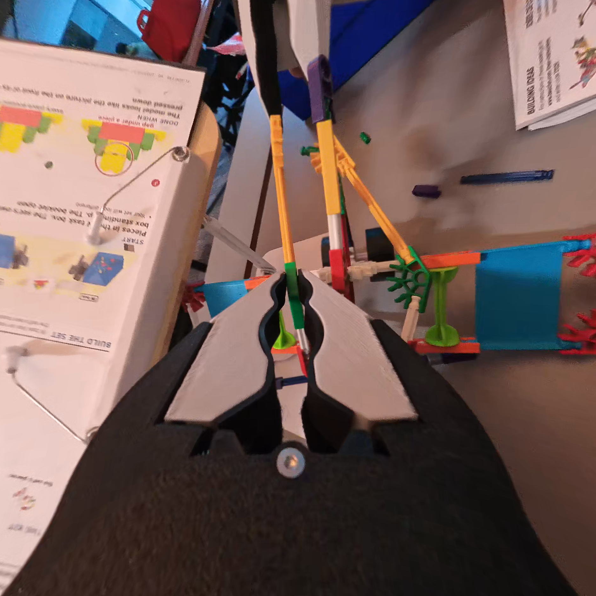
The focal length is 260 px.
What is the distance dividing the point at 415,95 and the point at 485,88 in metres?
0.071

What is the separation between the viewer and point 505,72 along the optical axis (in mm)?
210

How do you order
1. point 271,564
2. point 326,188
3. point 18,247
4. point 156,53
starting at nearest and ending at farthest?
point 271,564 < point 326,188 < point 18,247 < point 156,53

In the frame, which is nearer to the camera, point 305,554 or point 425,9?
point 305,554

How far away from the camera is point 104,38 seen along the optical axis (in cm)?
465.1

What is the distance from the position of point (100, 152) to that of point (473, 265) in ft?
0.992

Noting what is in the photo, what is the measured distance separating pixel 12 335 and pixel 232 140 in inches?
97.50

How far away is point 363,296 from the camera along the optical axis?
25.2 cm

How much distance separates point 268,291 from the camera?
0.112 metres

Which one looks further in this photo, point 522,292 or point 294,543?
point 522,292

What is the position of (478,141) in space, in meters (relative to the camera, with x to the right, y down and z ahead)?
(0.150, -0.130, 0.211)

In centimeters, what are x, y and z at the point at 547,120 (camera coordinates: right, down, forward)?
(17.4, -12.5, 17.9)

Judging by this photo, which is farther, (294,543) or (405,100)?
(405,100)

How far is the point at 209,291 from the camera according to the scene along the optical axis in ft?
0.630

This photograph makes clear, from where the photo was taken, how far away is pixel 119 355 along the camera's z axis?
0.506ft

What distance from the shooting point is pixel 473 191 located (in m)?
0.205

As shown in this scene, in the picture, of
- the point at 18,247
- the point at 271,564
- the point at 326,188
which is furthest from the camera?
the point at 18,247

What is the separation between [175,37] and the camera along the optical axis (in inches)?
71.18

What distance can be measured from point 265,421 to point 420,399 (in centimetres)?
4.3

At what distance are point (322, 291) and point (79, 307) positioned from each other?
7.09 inches

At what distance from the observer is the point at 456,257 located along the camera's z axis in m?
0.137

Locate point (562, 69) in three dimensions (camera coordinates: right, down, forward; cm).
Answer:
(17.9, -15.5, 17.3)

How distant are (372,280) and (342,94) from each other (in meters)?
0.337
